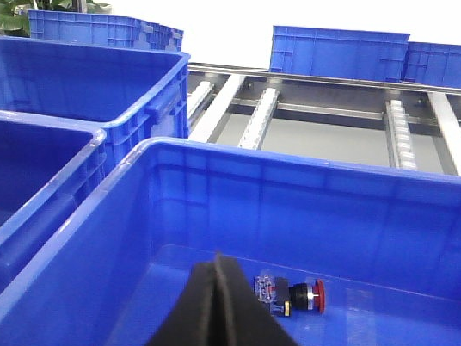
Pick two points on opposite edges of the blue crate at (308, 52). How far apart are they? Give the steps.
True size ~ 41.8 cm
Edges: (273, 48), (404, 58)
Size in the image = sqrt((404 - 273)**2 + (58 - 48)**2) = 131 px
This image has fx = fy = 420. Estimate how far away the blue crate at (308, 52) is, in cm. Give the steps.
Depth = focal length * true size / size in the image = 420 * 41.8 / 131 = 134.0 cm
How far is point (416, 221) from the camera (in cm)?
45.5
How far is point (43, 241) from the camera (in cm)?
40.5
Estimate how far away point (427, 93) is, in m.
1.022
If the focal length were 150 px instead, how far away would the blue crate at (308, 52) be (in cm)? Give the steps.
Depth = focal length * true size / size in the image = 150 * 41.8 / 131 = 47.9 cm
